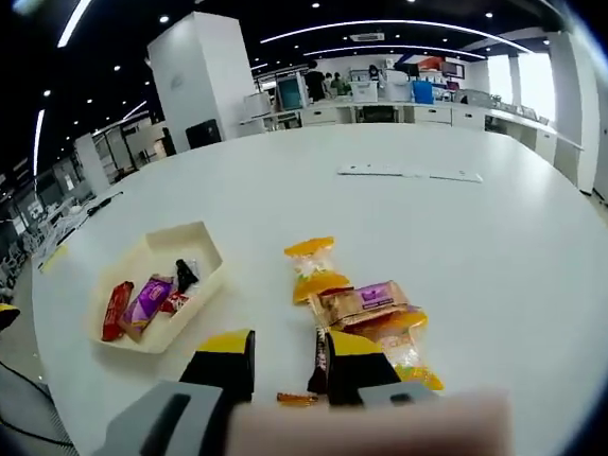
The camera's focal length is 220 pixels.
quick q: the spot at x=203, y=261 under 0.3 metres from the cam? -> Yes
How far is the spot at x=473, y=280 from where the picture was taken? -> 0.166 metres from the camera.
